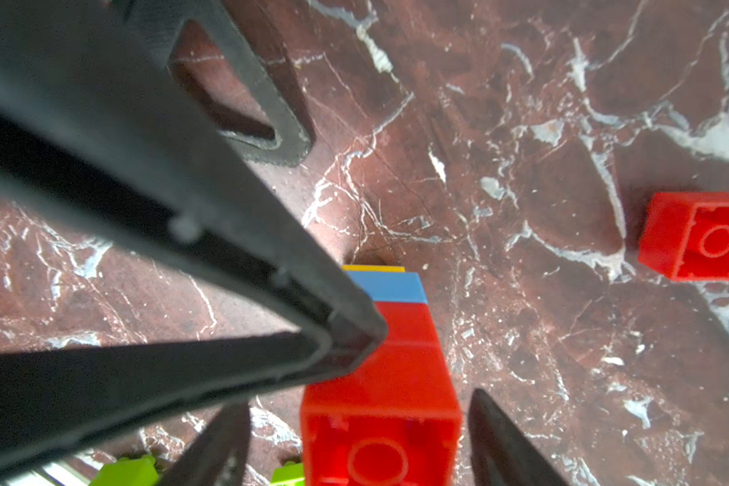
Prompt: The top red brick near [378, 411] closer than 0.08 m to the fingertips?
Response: yes

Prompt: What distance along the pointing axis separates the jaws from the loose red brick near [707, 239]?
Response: Approximately 2.1 in.

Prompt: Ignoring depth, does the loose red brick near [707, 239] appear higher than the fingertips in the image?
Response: Yes.

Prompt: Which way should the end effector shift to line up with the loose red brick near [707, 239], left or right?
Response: right

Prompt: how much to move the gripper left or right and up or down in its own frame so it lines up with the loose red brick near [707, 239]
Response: Right by 5.7 in, up by 0.9 in.

